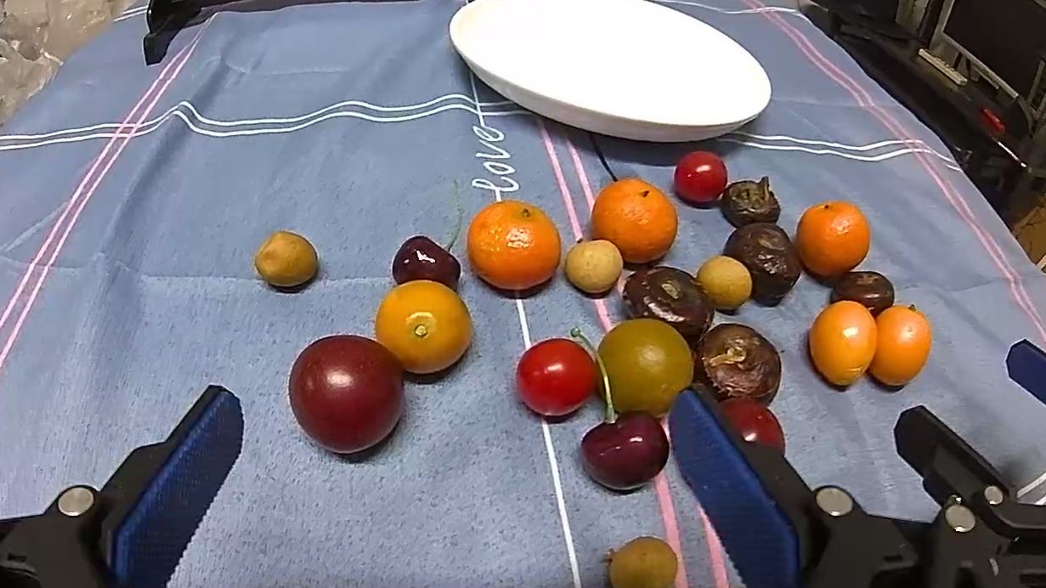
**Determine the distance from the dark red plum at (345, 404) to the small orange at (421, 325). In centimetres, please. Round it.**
About 4 cm.

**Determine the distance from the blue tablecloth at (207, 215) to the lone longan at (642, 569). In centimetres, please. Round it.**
About 27 cm.

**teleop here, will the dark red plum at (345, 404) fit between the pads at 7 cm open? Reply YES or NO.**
YES.

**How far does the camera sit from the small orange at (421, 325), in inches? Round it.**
About 7 in.

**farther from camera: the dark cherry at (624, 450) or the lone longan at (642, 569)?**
The dark cherry.

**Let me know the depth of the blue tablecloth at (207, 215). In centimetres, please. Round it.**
About 27 cm.

